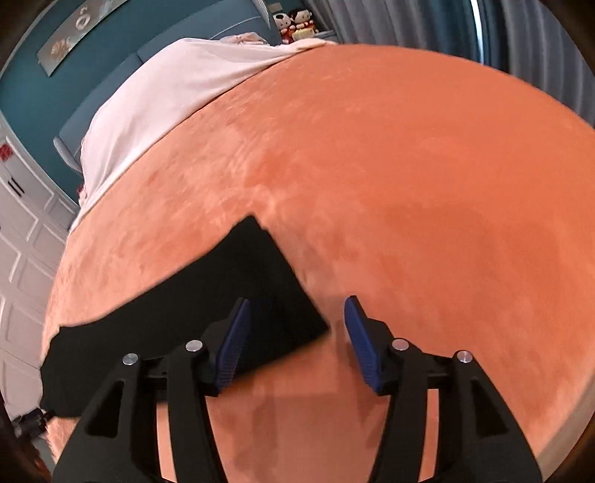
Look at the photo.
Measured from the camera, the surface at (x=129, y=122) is 70 cm away.
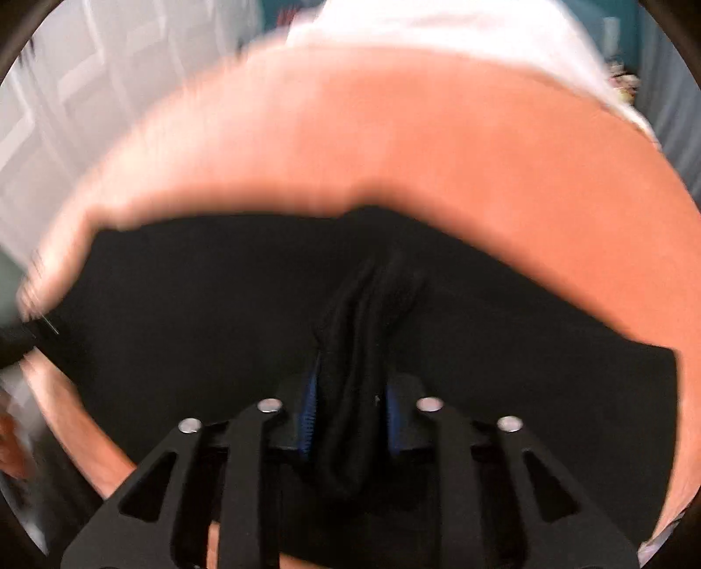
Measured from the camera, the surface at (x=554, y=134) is 30 cm away.
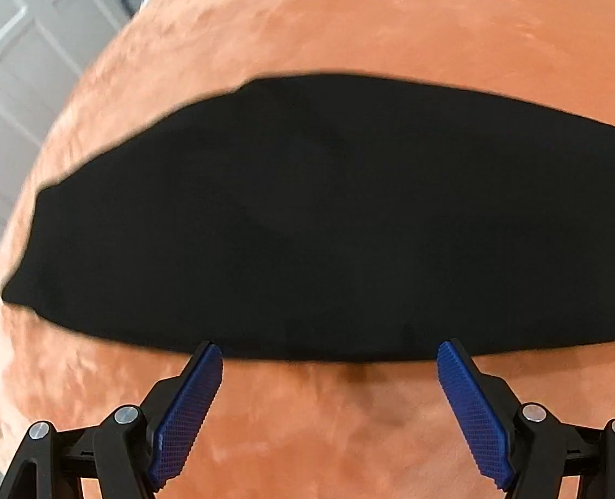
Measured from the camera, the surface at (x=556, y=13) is 26 cm away.
